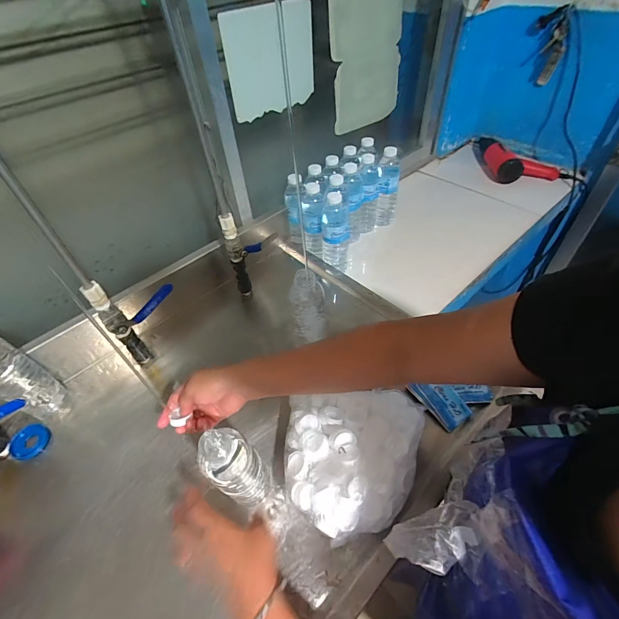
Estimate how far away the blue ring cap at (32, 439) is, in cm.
56.6
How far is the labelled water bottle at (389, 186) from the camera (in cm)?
90.0
